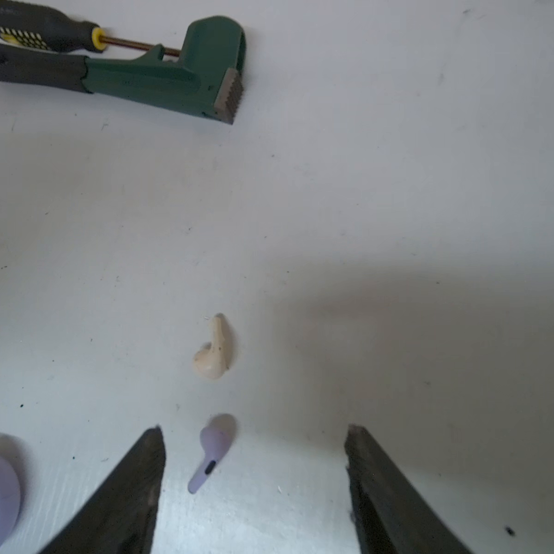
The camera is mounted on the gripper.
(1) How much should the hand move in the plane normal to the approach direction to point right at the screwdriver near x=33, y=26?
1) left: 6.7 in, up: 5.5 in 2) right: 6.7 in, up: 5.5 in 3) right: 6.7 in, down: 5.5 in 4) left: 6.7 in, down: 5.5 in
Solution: 1) left: 6.7 in, up: 5.5 in
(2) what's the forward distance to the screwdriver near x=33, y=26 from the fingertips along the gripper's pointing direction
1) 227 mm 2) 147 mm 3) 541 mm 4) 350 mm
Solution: 1) 227 mm
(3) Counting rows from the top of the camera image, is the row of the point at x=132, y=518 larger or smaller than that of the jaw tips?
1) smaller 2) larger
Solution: 2) larger
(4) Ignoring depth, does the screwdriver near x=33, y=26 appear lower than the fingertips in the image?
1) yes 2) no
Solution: 2) no
